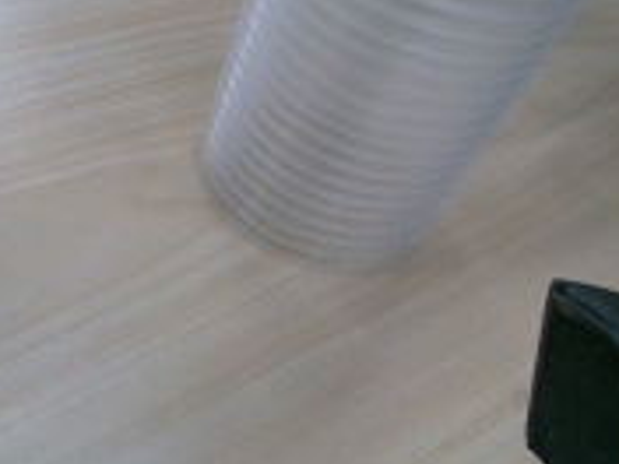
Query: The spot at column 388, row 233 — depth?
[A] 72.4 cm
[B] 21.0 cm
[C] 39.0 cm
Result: B
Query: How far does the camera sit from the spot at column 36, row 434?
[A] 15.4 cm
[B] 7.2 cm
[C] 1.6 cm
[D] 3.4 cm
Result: A
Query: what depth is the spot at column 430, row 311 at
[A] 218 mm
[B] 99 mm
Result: A
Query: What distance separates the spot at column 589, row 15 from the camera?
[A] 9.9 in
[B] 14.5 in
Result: B
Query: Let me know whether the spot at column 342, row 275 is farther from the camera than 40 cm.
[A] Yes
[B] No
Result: B
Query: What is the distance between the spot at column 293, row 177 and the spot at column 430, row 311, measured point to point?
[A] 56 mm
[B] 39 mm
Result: A
